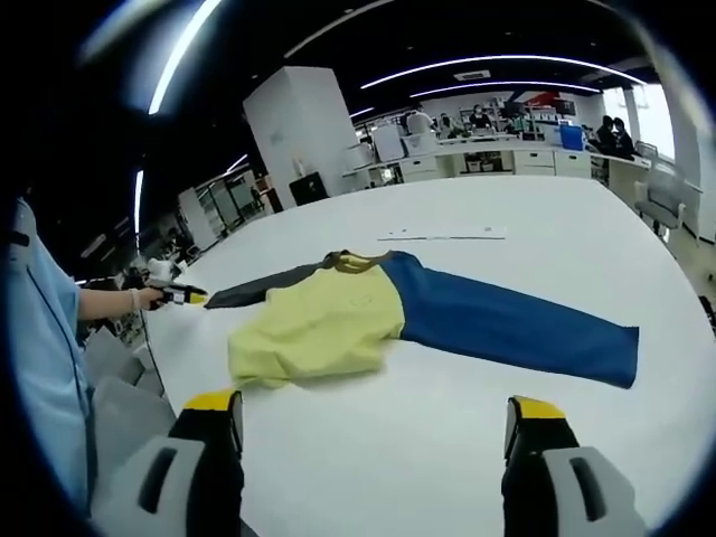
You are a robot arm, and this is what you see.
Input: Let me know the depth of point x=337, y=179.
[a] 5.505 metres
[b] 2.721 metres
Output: b
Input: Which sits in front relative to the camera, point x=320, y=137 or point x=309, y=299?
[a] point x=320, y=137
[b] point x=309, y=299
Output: b
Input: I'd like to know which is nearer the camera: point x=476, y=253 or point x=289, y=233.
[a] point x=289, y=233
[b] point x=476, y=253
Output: b
